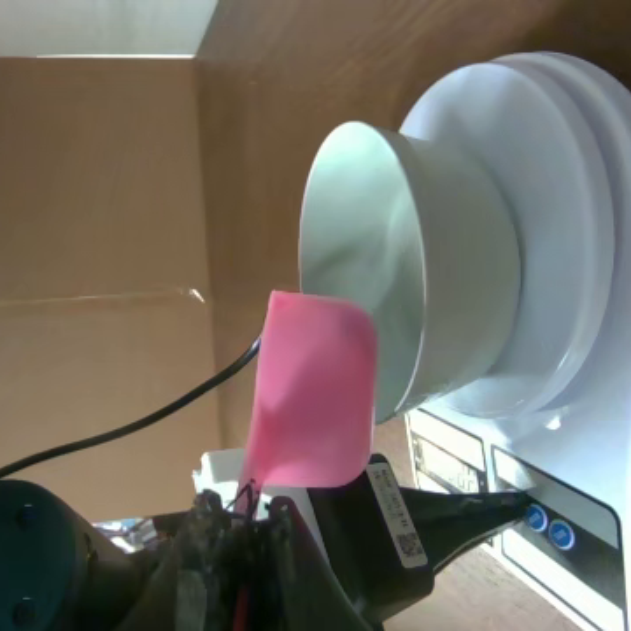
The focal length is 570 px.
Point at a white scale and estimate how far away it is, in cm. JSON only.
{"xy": [560, 435], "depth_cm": 21.1}
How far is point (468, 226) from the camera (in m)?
0.187
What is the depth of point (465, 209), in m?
0.189
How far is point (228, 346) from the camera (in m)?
0.914
